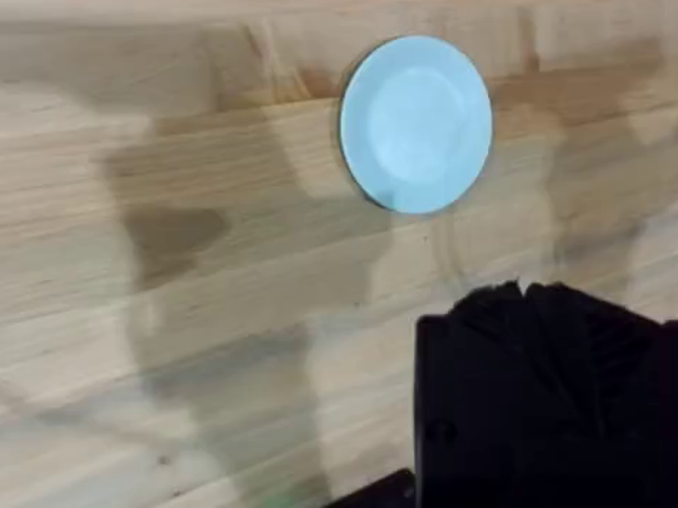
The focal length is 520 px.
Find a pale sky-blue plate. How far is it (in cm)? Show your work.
Pixel: (416, 106)
Opposite edges: (416, 36), (416, 213)
Span in pixels = 213 - 36 = 177 px
Actual span ≈ 11.4 cm
Distance = focal length · actual span / span in pixels = 520 · 11.4 / 177 = 33.5 cm
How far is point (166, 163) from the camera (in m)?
0.286
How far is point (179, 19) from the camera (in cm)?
27.4
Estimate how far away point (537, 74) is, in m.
0.392
